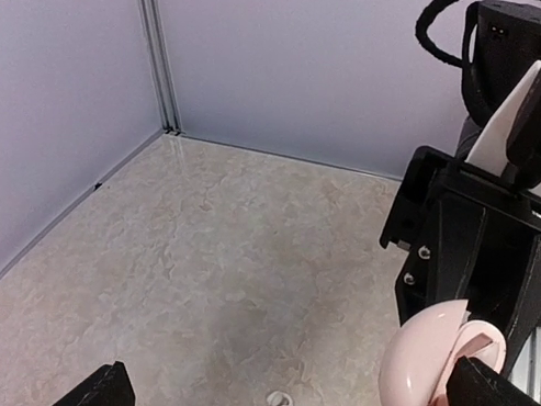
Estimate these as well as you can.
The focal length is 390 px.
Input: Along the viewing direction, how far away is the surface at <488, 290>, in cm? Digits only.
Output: 16.0
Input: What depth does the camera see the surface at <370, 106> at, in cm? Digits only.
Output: 66.5
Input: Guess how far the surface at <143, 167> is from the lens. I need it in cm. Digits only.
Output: 74.0
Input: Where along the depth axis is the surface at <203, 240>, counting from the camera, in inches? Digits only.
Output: 22.4
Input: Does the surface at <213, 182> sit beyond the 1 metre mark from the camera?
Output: No.
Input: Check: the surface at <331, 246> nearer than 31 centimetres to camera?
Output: No.
